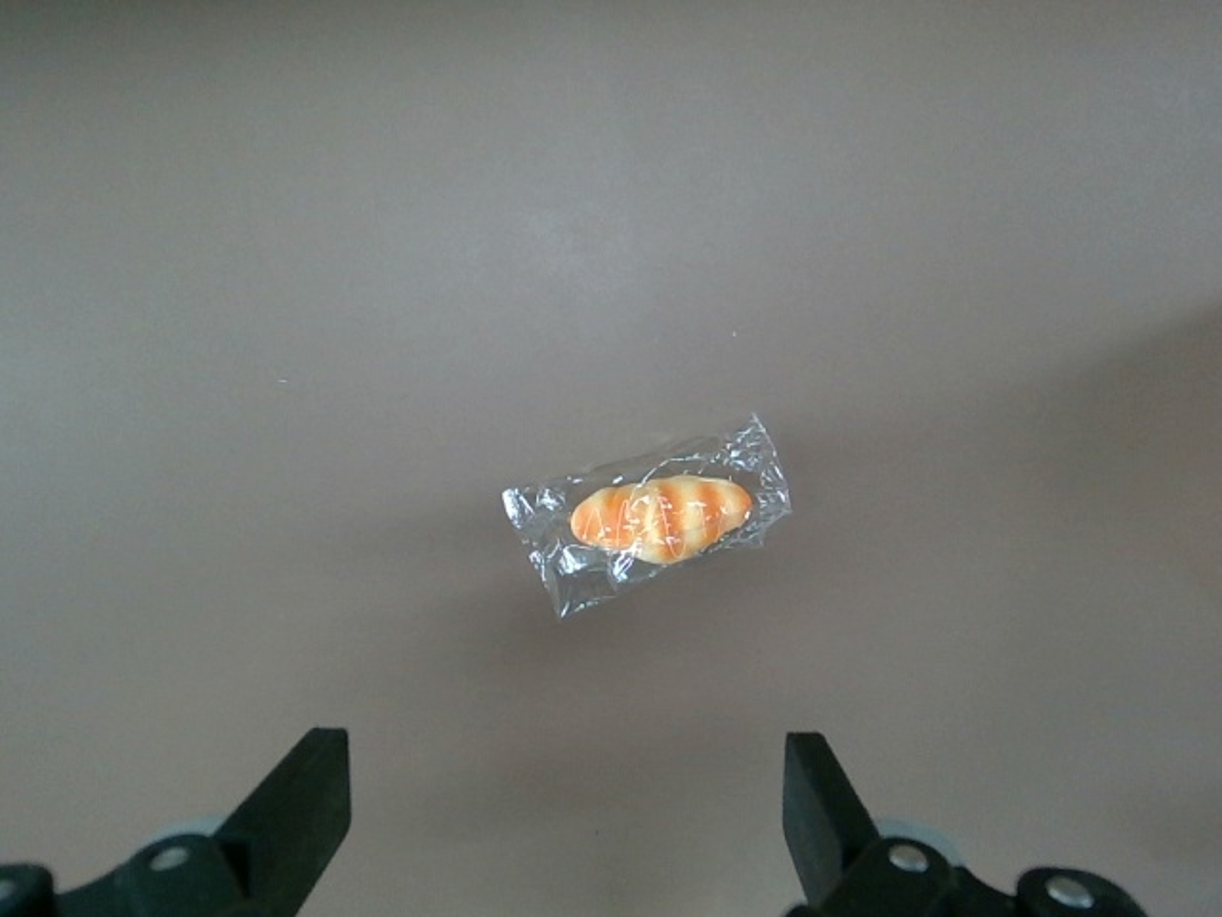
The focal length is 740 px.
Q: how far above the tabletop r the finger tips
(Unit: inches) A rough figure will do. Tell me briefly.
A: To bring its tips level with the tabletop, the hand must descend 16 inches.
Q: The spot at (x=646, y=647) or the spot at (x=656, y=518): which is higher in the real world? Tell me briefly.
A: Of the spot at (x=646, y=647) and the spot at (x=656, y=518), the spot at (x=656, y=518) is higher.
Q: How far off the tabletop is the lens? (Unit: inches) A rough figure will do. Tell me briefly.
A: The camera is 22 inches above the tabletop.
